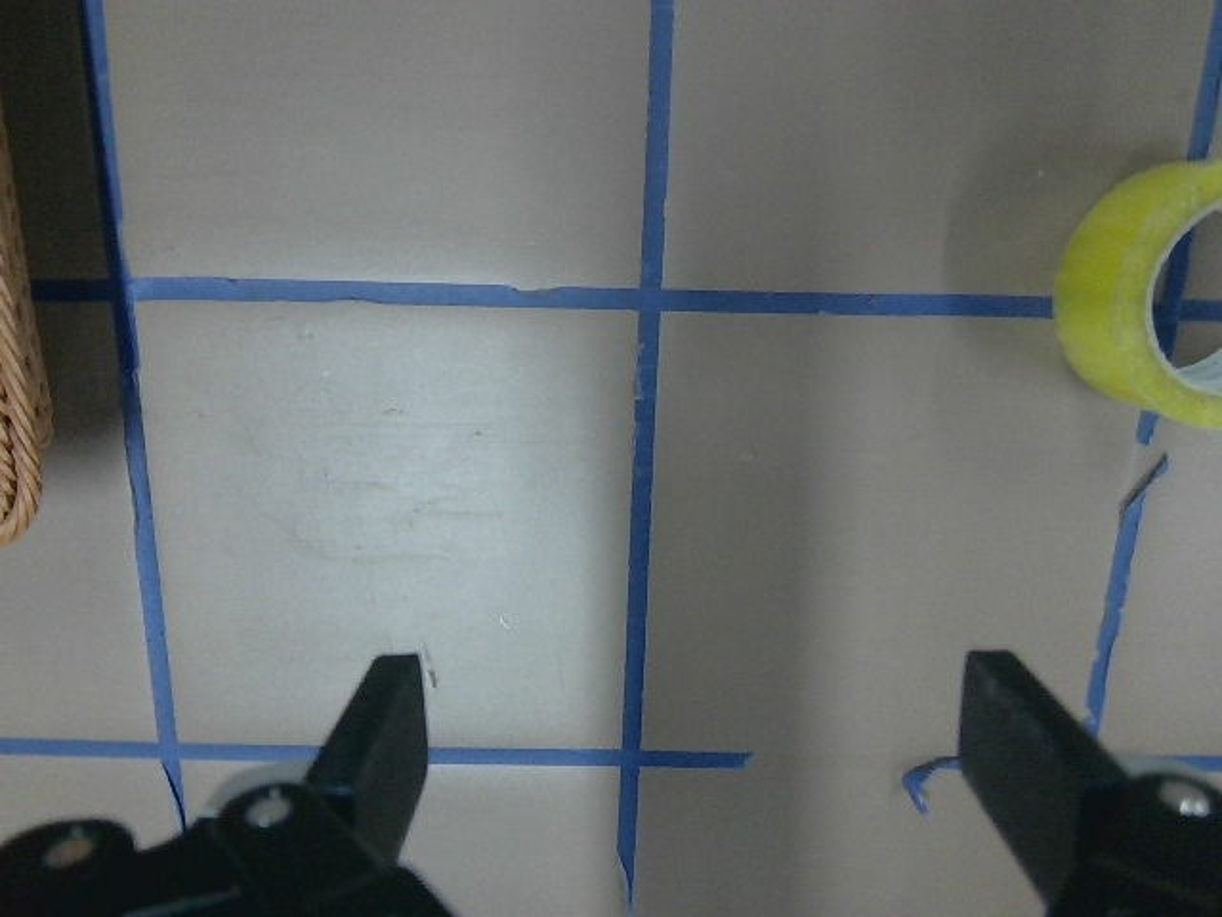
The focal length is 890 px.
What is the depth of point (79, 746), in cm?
46.7
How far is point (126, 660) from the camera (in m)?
0.46
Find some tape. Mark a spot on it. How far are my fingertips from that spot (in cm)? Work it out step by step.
Where the fingertips would meet: pixel (690, 672), depth ≈ 15.9 cm
Tape: pixel (1117, 253), depth ≈ 36.7 cm
Forward = object depth - fingertip depth = 36.7 - 15.9 = 20.8 cm
Right of the fingertips ≈ 19.1 cm
Down from the fingertips ≈ -12.2 cm
Straight-line distance = sqrt(forward^2 + right^2 + down^2) = sqrt(20.8^2 + 19.1^2 + (-12.2)^2) = 30.8 cm
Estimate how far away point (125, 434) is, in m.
0.42
